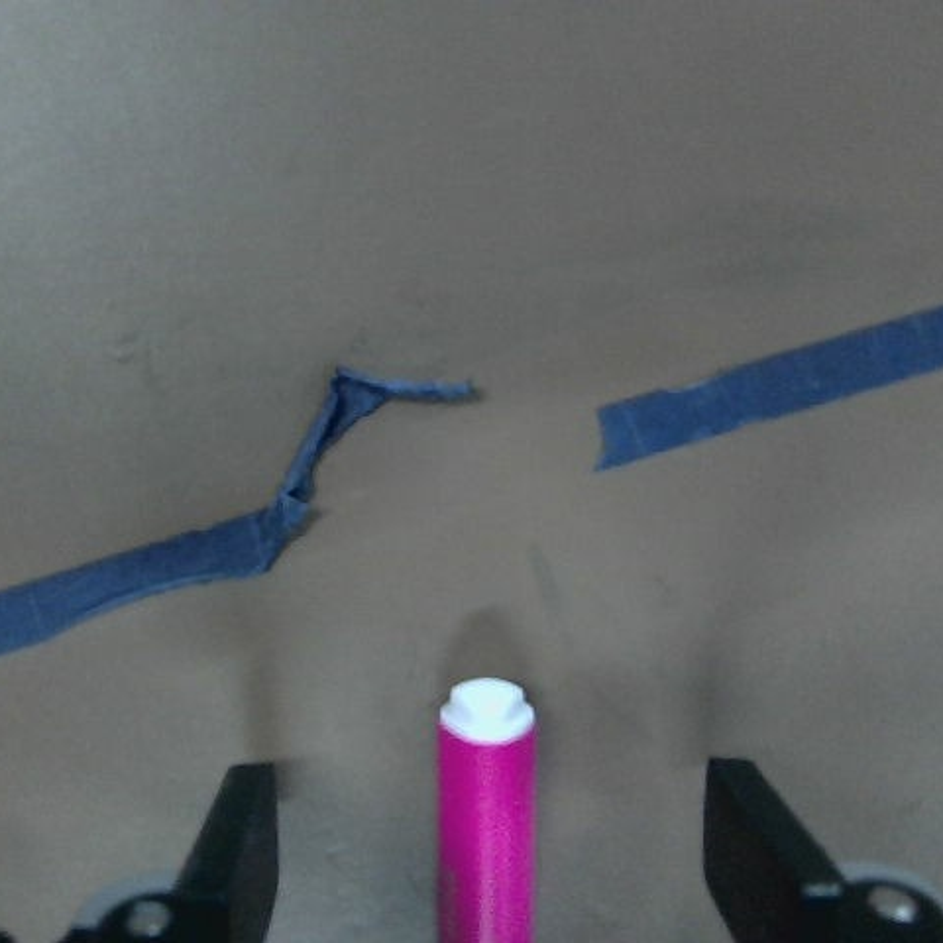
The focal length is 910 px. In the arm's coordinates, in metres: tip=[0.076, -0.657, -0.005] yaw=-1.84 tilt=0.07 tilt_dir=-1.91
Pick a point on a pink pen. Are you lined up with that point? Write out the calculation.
Pink pen: at (486, 824)
Going straight down, the gripper lands at: (489, 806)
Gap right in the picture ≈ -0.002 m
Gap up in the picture ≈ 0.005 m
Picture right, in the arm's axes = (cos(yaw), sin(yaw)) = (cos(-1.84), sin(-1.84)) = (-0.266, -0.964)
Picture up, in the arm's axes = (-sin(yaw), cos(yaw)) = (0.964, -0.266)
Move = gap right × picture right + gap up × picture up = -0.002 × (-0.266, -0.964) + 0.005 × (0.964, -0.266) = (0.005, 0.001) m
New position = tip + move = (0.076, -0.657) + (0.005, 0.001) = (0.081, -0.656) m
Length of the move = √(0.005² + 0.001²) = 0.005 m
Lined up (within 0.02 m)? 0.005 < 0.02, so yes
